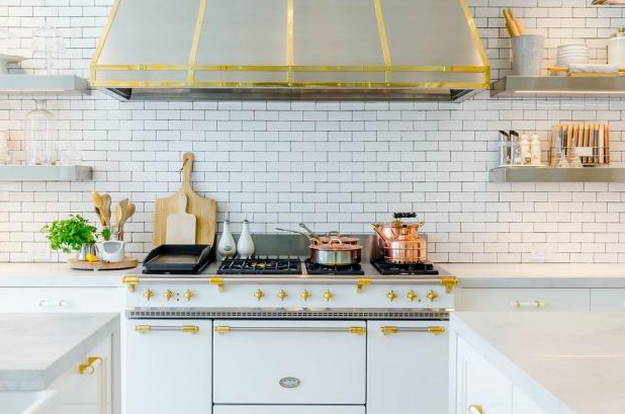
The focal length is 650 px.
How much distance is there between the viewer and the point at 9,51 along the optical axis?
12.4 ft

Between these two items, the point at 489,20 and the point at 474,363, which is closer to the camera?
the point at 474,363

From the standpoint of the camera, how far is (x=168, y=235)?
373 centimetres

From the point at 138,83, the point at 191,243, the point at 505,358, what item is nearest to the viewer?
the point at 505,358

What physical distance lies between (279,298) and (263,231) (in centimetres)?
75

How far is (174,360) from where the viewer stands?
3.16 m

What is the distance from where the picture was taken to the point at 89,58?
3.78m

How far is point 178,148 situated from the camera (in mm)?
3813

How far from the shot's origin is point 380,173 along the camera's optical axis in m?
3.85

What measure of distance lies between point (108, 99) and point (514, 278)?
2.47 m

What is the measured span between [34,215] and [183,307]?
1.30 metres

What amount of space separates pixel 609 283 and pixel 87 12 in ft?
10.6

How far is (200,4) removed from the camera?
3.27 meters

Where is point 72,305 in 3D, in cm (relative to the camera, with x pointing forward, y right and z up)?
(326, -121, -49)

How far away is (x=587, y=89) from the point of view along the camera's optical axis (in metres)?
3.56

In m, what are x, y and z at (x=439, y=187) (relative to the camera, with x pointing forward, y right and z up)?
(3.87, 0.75, 0.11)

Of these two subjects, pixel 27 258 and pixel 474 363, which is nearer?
pixel 474 363

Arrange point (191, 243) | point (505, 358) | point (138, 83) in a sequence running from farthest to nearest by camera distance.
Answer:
point (191, 243)
point (138, 83)
point (505, 358)

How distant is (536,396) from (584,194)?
2.80m

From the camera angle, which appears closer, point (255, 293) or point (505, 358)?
point (505, 358)

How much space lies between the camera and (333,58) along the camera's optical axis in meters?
3.18

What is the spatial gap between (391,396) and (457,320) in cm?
128

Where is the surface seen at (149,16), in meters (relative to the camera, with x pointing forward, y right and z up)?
(3.24, -0.82, 0.95)
